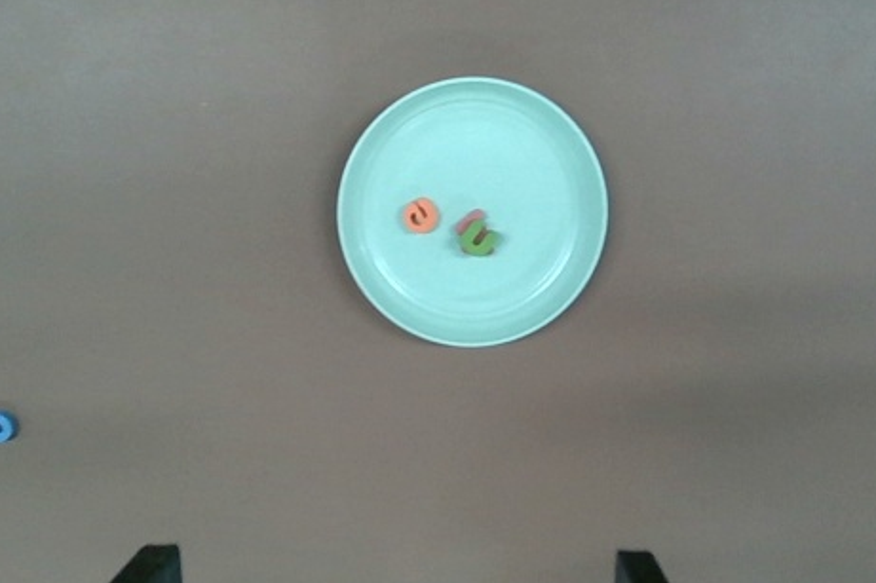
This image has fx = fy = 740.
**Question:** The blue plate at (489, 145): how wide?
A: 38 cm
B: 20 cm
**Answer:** B

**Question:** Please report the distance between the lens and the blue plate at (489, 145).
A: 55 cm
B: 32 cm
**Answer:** A

